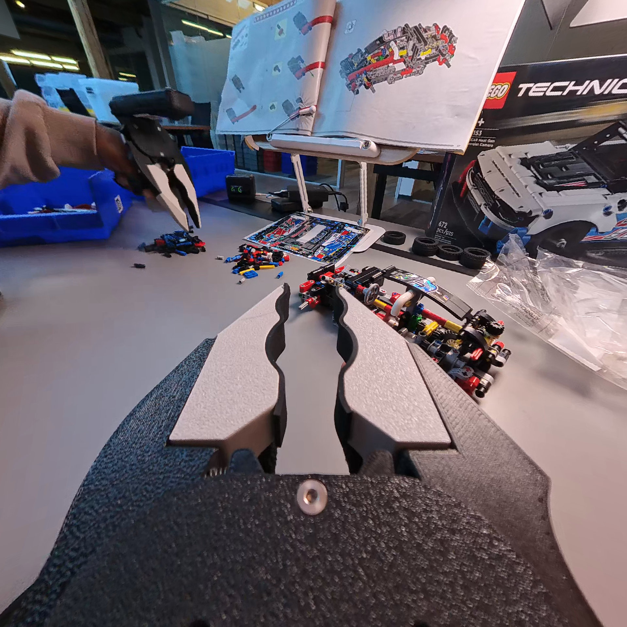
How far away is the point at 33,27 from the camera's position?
15.203 feet

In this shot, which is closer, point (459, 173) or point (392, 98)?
point (392, 98)

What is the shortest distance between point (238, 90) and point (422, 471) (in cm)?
66.8

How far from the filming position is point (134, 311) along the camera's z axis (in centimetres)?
31.4

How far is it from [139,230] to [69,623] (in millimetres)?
625

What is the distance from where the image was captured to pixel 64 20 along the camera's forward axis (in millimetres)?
4649

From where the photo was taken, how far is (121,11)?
4942 millimetres

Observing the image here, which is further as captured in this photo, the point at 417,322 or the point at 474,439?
the point at 417,322

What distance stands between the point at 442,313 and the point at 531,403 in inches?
5.26

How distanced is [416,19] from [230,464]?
0.536 m

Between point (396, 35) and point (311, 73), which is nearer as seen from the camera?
point (396, 35)

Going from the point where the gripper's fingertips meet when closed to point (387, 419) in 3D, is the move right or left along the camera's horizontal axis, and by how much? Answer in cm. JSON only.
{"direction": "right", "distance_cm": 1.9}

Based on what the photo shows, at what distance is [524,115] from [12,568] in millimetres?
642

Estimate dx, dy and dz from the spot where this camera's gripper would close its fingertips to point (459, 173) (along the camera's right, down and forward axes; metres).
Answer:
(0.246, -0.222, 0.291)

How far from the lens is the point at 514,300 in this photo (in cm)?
27.2

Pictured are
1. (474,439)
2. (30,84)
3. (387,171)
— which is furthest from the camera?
(30,84)

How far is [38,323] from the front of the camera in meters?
0.290

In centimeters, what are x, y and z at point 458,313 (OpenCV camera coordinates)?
(12.6, 0.0, 22.9)

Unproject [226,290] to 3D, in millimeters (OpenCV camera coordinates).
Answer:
(-119, -31, 359)

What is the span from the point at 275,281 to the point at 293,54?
14.76 inches

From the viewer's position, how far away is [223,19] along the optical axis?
15.080 ft

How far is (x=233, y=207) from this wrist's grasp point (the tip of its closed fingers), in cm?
62.5

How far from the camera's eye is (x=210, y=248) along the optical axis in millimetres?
473

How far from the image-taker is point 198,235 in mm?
518

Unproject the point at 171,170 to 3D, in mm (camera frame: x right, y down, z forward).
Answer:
(-228, -229, 424)

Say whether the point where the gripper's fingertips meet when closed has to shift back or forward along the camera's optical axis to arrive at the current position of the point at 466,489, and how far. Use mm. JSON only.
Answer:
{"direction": "back", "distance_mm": 98}

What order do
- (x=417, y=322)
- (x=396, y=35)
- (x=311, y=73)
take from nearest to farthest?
1. (x=417, y=322)
2. (x=396, y=35)
3. (x=311, y=73)
